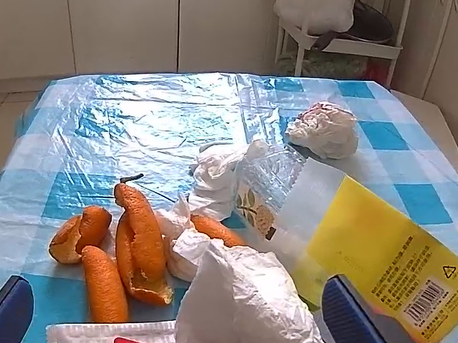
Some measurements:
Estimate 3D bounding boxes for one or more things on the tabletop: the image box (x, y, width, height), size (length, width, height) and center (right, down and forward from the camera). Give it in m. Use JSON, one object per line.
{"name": "orange peel", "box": [81, 246, 48, 77], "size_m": [0.054, 0.023, 0.020], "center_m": [-0.078, 0.076, 0.213]}
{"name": "orange peel", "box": [114, 212, 60, 94], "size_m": [0.070, 0.027, 0.019], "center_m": [-0.062, 0.065, 0.230]}
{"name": "orange peel", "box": [114, 181, 52, 101], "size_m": [0.075, 0.023, 0.032], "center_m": [-0.061, 0.044, 0.245]}

